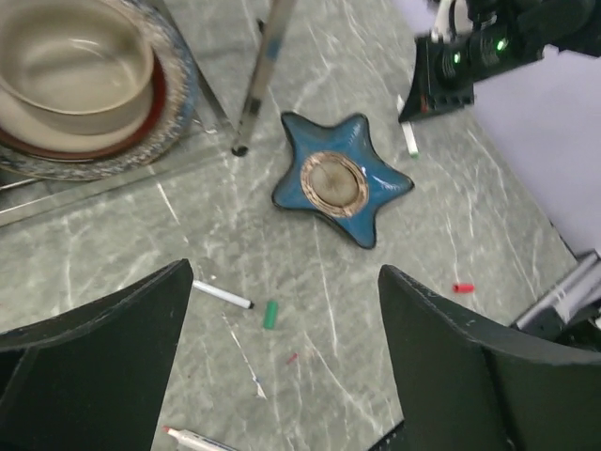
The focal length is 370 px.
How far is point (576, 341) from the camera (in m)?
0.438
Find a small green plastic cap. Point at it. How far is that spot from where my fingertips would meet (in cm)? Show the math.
Where the fingertips would meet: at (284, 271), depth ≈ 14.9 cm
Small green plastic cap: at (269, 318), depth ≈ 42.7 cm
Ahead = object depth − fingertip depth = 42.7 − 14.9 = 27.8 cm
Right of the fingertips ≈ -2.8 cm
Down from the fingertips ≈ 8.8 cm
Total distance = √(ahead² + right² + down²) = √(27.8² + (-2.8)² + 8.8²) = 29.3 cm
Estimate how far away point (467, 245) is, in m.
0.581
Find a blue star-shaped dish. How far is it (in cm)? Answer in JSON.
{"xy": [347, 141], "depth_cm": 55.6}
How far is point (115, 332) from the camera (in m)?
0.089
